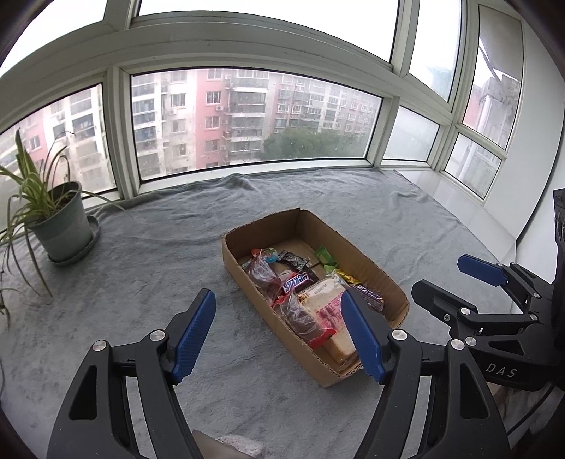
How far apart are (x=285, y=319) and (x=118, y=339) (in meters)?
0.24

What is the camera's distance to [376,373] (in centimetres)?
6.2

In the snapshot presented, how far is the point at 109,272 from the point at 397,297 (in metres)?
0.48

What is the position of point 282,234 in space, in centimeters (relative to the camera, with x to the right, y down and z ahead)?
(0.8, -0.1, 40.1)

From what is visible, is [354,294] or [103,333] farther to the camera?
[103,333]

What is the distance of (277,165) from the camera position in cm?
64.6

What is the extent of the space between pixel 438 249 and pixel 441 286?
5.70 inches

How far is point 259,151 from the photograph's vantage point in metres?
0.61

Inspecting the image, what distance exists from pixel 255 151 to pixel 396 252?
0.47 metres

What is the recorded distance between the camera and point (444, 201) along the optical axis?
29.05 inches

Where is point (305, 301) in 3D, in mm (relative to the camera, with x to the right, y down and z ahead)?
(35, 86, 270)

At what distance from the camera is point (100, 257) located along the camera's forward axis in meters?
0.31

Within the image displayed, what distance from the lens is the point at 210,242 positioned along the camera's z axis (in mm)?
387

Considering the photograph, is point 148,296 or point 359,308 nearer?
point 359,308

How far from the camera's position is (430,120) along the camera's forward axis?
88.0cm

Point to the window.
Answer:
(88, 141)

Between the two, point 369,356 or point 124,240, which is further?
point 124,240

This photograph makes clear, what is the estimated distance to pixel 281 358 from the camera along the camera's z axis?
0.25m
